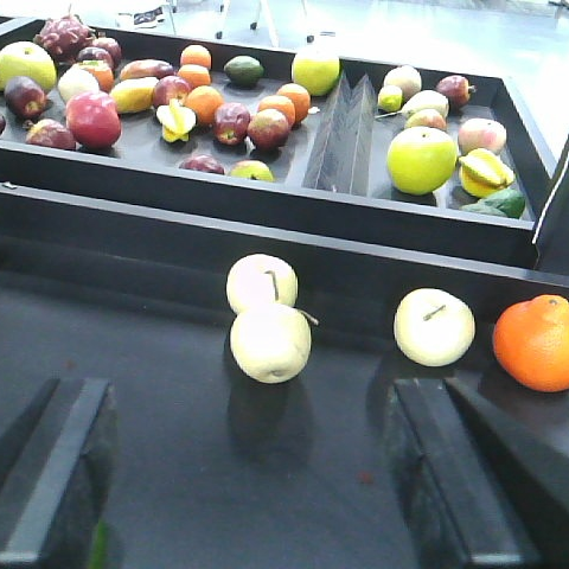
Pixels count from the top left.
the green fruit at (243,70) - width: 7.8 cm
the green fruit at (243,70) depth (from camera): 134.9 cm
